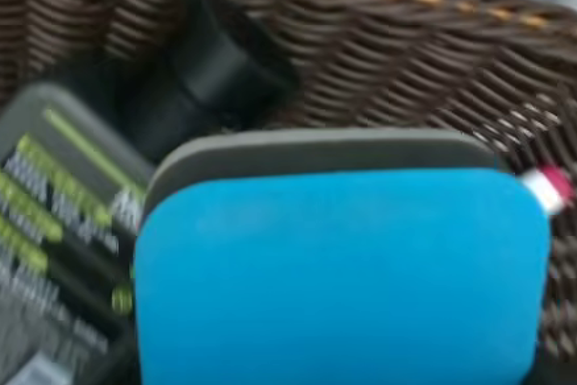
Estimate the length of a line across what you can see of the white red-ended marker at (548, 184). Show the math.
Real span ≈ 1.6 cm
Edge pixels: (536, 168), (566, 206)
Span in pixels = √((566 - 536)² + (206 - 168)²) = 48 px
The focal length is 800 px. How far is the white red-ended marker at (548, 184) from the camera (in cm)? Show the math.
Depth = focal length × real span / span in pixels = 800 × 1.6 / 48 = 26.7 cm
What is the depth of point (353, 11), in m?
0.219
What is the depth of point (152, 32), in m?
0.226
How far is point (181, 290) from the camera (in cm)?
9.8
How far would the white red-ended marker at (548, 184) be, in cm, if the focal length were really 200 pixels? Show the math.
Depth = focal length × real span / span in pixels = 200 × 1.6 / 48 = 6.7 cm
